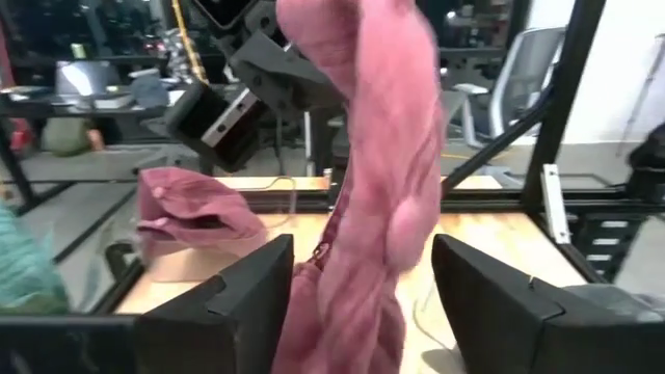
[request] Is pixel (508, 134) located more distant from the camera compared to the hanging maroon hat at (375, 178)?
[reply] Yes
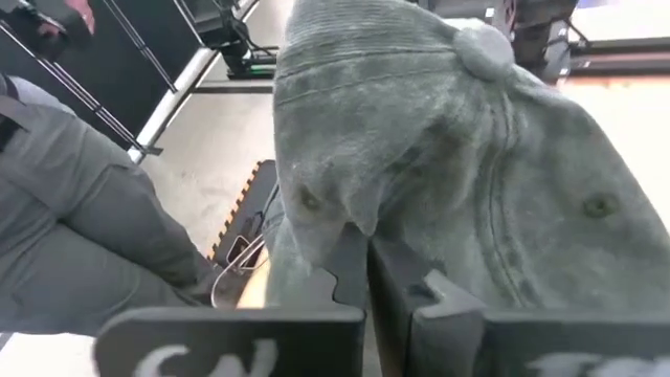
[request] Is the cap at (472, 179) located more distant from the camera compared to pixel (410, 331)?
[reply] Yes
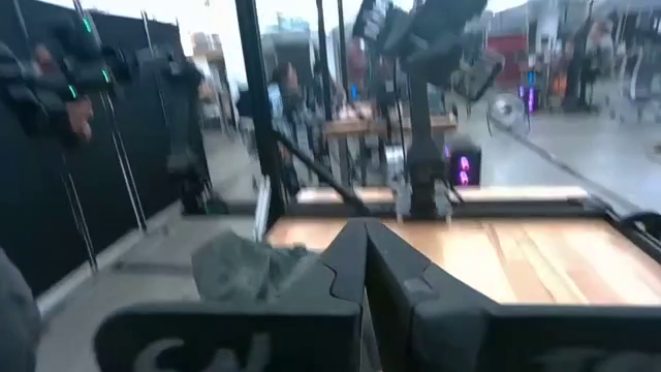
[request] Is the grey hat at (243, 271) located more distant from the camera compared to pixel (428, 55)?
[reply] No
